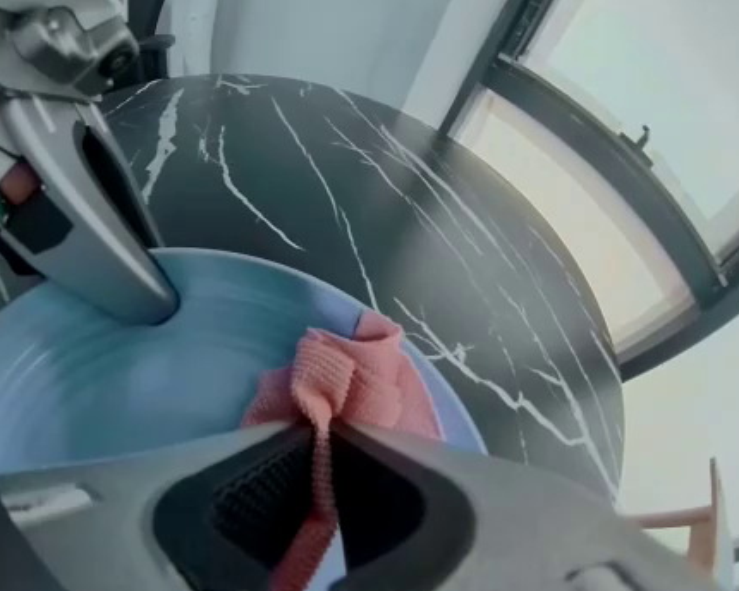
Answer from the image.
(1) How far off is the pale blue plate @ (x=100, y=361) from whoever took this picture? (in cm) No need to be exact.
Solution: It's 8 centimetres away.
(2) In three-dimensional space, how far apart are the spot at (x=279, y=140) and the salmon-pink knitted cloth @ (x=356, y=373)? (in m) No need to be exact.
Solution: Around 0.26 metres.
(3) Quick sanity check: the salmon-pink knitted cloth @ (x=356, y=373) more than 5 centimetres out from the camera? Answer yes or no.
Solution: yes
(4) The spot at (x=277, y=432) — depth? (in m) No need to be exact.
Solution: The spot at (x=277, y=432) sits about 0.09 metres away.
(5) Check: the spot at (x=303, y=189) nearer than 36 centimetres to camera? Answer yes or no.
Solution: yes
